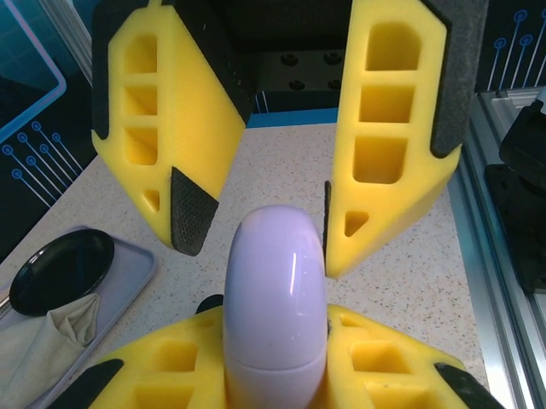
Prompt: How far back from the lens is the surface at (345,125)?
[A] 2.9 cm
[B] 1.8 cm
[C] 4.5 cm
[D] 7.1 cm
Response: [D] 7.1 cm

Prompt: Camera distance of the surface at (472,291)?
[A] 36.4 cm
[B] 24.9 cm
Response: [A] 36.4 cm

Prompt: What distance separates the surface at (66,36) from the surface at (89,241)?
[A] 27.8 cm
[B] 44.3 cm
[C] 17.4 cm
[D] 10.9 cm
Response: [B] 44.3 cm

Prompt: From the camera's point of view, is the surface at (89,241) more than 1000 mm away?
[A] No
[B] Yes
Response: [A] No

